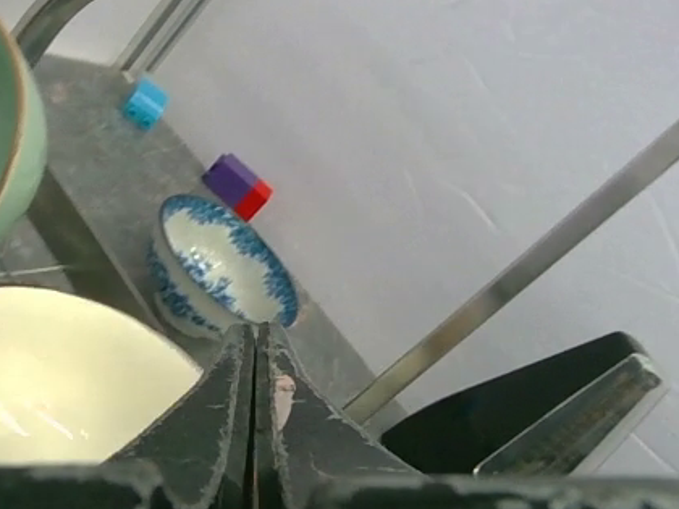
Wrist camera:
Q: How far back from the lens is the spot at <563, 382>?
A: Looks like 49.7 cm.
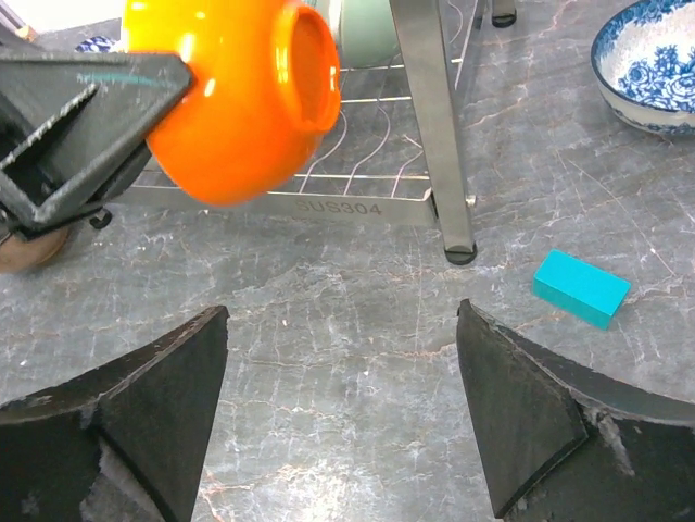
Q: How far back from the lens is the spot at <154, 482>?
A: Looks like 9.1 cm.
